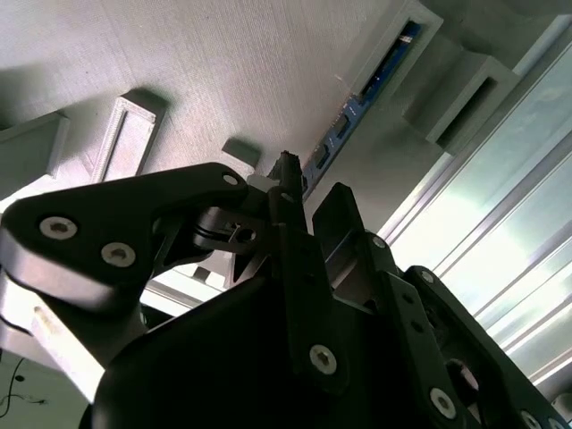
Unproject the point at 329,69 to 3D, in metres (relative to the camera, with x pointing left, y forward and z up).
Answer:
(-0.019, 0.148, 0.060)

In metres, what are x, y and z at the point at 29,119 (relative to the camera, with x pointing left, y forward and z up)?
(0.119, 0.163, 0.043)

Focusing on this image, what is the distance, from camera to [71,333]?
0.064m

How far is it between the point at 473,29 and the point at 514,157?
66 mm

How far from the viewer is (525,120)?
0.161 meters

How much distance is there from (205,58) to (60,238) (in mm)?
105

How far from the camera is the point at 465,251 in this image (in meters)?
0.197

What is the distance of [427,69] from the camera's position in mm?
146

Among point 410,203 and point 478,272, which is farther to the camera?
point 478,272

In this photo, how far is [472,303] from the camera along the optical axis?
0.215 meters

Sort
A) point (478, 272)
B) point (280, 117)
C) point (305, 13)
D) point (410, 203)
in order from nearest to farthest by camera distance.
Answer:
point (305, 13), point (280, 117), point (410, 203), point (478, 272)

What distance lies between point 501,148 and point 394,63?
0.271ft

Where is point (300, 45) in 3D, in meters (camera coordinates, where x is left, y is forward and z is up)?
(-0.006, 0.143, 0.068)

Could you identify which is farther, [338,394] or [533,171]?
[533,171]

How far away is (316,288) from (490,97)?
0.100m

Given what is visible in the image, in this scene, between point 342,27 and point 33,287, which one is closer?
point 33,287

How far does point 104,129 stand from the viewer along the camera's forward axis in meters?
0.163

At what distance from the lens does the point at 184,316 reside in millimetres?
72

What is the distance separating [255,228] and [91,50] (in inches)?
4.21

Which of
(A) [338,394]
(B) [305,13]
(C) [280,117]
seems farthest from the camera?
(C) [280,117]

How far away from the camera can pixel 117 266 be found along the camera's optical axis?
0.069 metres

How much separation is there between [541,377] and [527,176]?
0.528 feet

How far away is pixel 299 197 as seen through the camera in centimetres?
12.3
